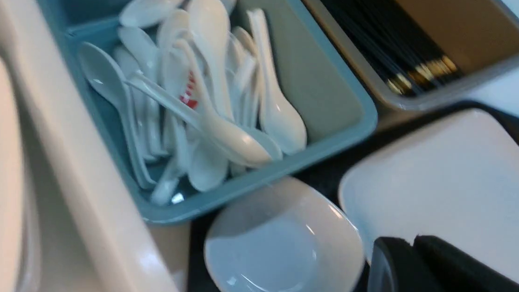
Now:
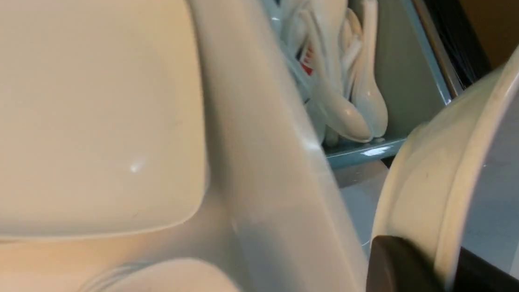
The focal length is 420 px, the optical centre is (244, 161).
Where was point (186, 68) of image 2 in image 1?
[6, 136]
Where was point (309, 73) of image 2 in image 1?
[193, 106]
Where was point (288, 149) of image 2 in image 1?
[95, 208]
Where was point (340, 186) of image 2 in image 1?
[265, 228]
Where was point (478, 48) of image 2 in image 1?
[415, 32]
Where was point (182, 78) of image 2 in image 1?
[3, 148]
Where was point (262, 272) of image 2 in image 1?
out of view
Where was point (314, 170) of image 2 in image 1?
[133, 226]
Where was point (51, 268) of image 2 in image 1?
out of view
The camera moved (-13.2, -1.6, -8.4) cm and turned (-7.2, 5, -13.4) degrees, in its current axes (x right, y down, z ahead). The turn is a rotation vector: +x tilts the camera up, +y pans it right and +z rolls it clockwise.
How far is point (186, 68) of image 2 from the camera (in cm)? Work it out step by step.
In image 1: (6, 136)
Lens distortion: small
Without the rotation = (6, 136) rotated by (7.2, -5, 13.4) degrees = (-32, 16)
Parallax in x = -32 - 186 = -218 px
Pixels from centre = -32 - 244 = -276 px
Depth = (focal length * move right - pixels from centre * move ahead) / parallax = (420 * (-13.2) - (-276) * (-8.4)) / (-218) = (-5544 - 2318.4) / (-218) = -7862.4 / (-218) = 36.1 cm
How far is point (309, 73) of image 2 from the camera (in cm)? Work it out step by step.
In image 1: (193, 106)
Lens distortion: small
Without the rotation = (193, 106) rotated by (7.2, -5, 13.4) degrees = (175, 35)
Parallax in x = 175 - 309 = -134 px
Pixels from centre = 175 - 244 = -69 px
Depth = (focal length * move right - pixels from centre * move ahead) / parallax = (420 * (-13.2) - (-69) * (-8.4)) / (-134) = (-5544 - 579.6) / (-134) = -6123.6 / (-134) = 45.7 cm
